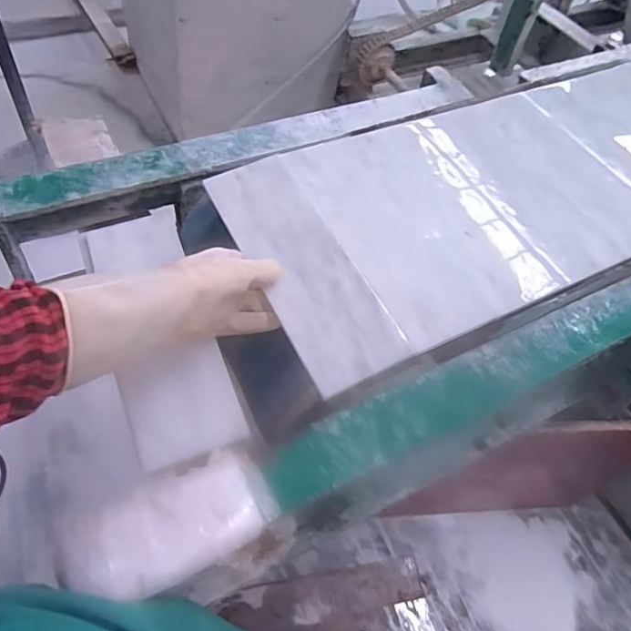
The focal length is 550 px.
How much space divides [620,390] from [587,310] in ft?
0.660

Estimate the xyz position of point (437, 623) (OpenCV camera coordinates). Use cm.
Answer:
(23.1, 58.1, 109.8)

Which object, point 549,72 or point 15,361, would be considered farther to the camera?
point 549,72

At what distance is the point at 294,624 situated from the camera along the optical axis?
92.8 centimetres

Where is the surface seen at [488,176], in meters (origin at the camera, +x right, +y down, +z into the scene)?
(0.223, -0.183, 0.700)

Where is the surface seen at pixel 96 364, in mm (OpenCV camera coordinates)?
(-168, 36, 419)

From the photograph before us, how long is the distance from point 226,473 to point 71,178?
0.412m

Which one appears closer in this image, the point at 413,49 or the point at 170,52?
the point at 170,52

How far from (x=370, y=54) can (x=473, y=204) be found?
107.4 cm

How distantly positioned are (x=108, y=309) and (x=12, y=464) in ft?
3.077

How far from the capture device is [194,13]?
4.408ft

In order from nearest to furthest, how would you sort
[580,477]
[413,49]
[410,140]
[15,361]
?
[15,361] < [410,140] < [580,477] < [413,49]

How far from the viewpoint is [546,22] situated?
130.3 cm

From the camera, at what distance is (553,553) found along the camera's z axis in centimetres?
119.7

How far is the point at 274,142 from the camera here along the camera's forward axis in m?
0.734

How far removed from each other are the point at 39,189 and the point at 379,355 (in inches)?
17.35

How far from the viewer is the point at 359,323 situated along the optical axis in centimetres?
55.0

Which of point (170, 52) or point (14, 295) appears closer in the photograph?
point (14, 295)

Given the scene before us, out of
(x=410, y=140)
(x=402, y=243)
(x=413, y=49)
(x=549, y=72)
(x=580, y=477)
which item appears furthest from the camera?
(x=413, y=49)

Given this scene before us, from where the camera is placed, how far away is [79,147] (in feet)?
2.571

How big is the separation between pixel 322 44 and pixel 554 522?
1370 millimetres

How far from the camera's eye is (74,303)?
0.394m

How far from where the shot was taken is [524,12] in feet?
4.235
